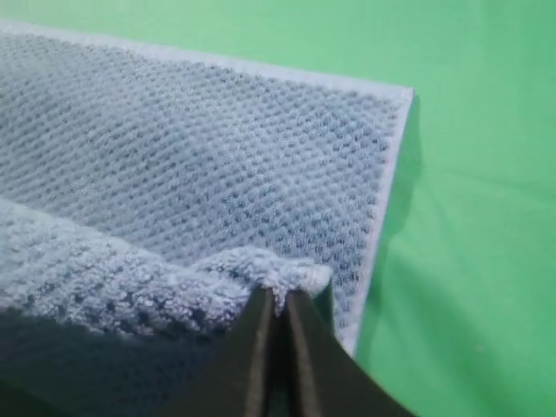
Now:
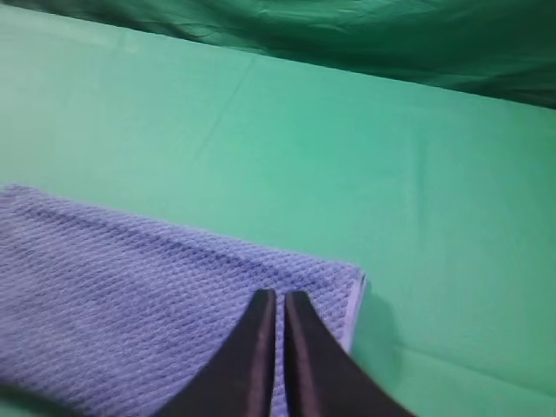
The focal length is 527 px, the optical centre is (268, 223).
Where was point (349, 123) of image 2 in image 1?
out of view
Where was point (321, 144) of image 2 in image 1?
out of view
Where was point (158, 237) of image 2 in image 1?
[104, 50]
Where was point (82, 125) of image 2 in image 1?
out of view
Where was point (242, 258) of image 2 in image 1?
[222, 71]
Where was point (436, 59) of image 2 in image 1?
out of view
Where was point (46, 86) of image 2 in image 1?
out of view
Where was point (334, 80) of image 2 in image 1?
out of view
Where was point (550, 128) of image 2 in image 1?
out of view
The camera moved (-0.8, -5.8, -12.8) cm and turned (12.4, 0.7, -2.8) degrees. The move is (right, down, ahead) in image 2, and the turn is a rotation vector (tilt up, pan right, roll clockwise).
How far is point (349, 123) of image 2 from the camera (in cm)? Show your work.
In image 1: out of view, so can't triangulate
Depth ≈ 63.6 cm
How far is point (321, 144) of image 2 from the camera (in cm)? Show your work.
In image 1: out of view, so can't triangulate
Depth ≈ 61.8 cm
